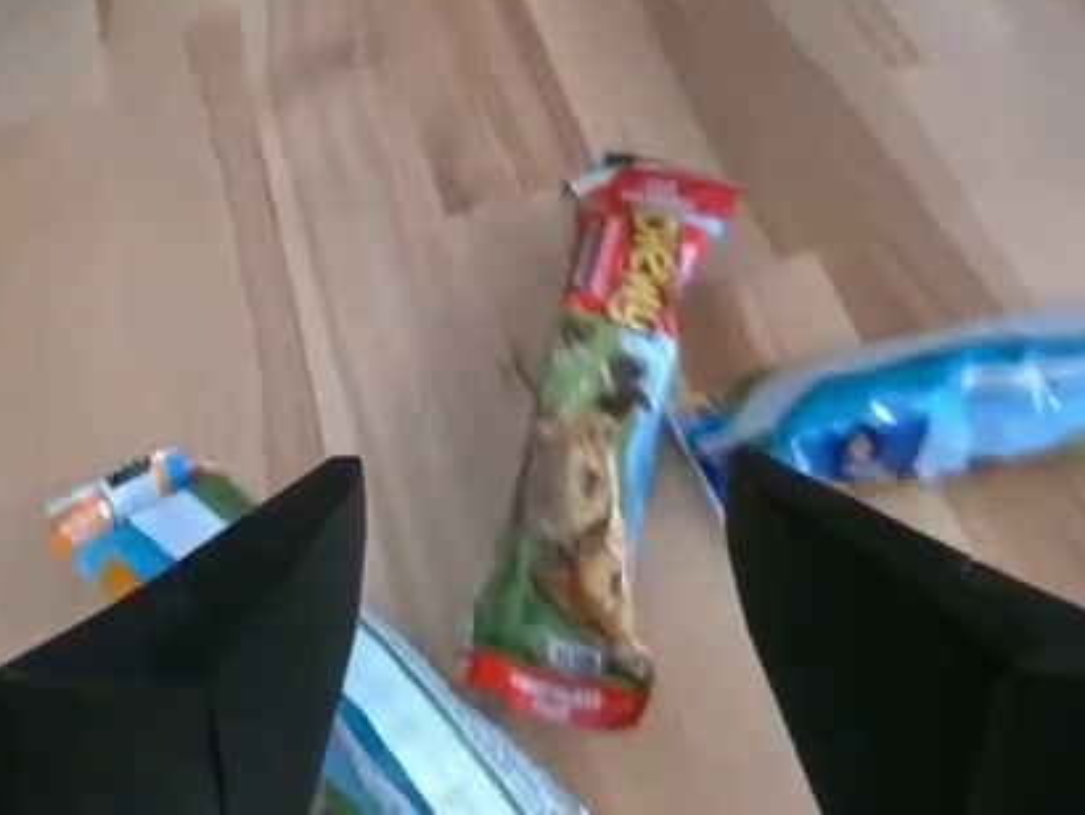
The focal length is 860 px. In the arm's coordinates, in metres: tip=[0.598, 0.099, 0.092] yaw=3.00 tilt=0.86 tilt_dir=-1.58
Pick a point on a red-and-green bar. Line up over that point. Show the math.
Red-and-green bar: pixel (599, 459)
Going straight down, the gripper lands at: (571, 600)
Gap right in the picture: about 0.007 m
Gap up in the picture: about 0.027 m
Picture right, in the arm's axes = (cos(yaw), sin(yaw)) = (cos(3.00), sin(3.00)) = (-0.990, 0.141)
Picture up, in the arm's axes = (-sin(yaw), cos(yaw)) = (-0.141, -0.990)
Move = gap right * picture right + gap up * picture up = 0.007 * (-0.990, 0.141) + 0.027 * (-0.141, -0.990) = (-0.011, -0.026) m
New position = tip + move = (0.598, 0.099) + (-0.011, -0.026) = (0.587, 0.073) m
Distance to move = sqrt((-0.011)^2 + (-0.026)^2) = 0.028 m
Lined up to begin with (within 0.02 m)? 0.028 >= 0.02, so no
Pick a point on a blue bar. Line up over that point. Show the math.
Blue bar: pixel (1009, 403)
Going straight down, the gripper lands at: (571, 600)
Gap right in the picture: about 0.093 m
Gap up in the picture: about 0.037 m
Picture right, in the arm's axes = (cos(yaw), sin(yaw)) = (cos(3.00), sin(3.00)) = (-0.990, 0.141)
Picture up, in the arm's axes = (-sin(yaw), cos(yaw)) = (-0.141, -0.990)
Move = gap right * picture right + gap up * picture up = 0.093 * (-0.990, 0.141) + 0.037 * (-0.141, -0.990) = (-0.097, -0.024) m
New position = tip + move = (0.598, 0.099) + (-0.097, -0.024) = (0.501, 0.075) m
Distance to move = sqrt((-0.097)^2 + (-0.024)^2) = 0.100 m
Lined up to begin with (within 0.02 m)? 0.100 >= 0.02, so no
